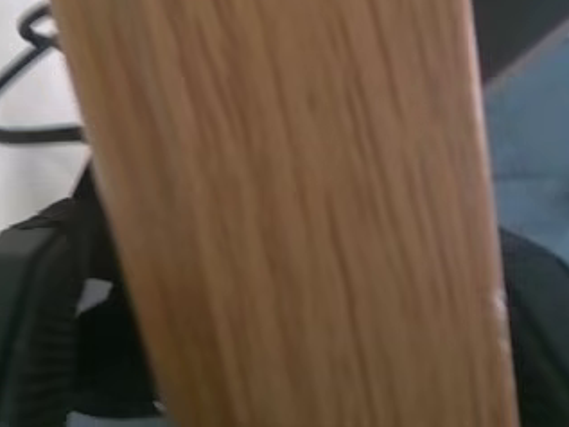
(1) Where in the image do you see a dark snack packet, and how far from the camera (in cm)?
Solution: I can't see the dark snack packet here.
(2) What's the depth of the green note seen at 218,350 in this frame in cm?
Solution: I don't see a green note.
(3) What's the depth to the wooden rail seen at 291,182 in cm?
Solution: approx. 6.6cm
